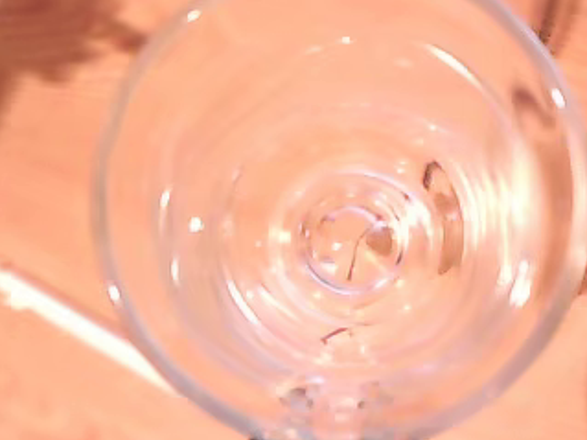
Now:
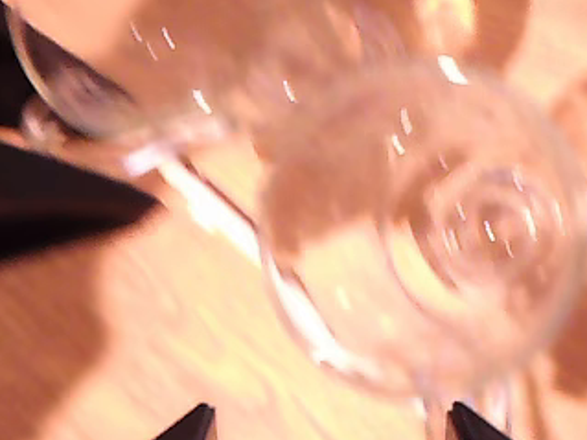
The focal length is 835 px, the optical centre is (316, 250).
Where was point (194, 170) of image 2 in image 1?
[13, 268]
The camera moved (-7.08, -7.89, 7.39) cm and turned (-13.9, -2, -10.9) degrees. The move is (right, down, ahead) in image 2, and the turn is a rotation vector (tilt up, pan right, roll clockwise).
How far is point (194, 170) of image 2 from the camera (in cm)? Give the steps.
Same point in image 1: (13, 268)
Lens distortion: small
Without the rotation = (13, 268) rotated by (13.9, 2, 10.9) degrees = (58, 8)
Parallax in y = 8 − 170 = -162 px
Pixels from centre = 8 − 250 = -242 px
Depth = (focal length × move down − pixels from centre × move ahead) ÷ parallax = (835 × (-7.89) − (-242) × 7.39) ÷ (-162) = (-6588.15 − (-1788.38)) ÷ (-162) = -4799.77 ÷ (-162) = 29.6 cm
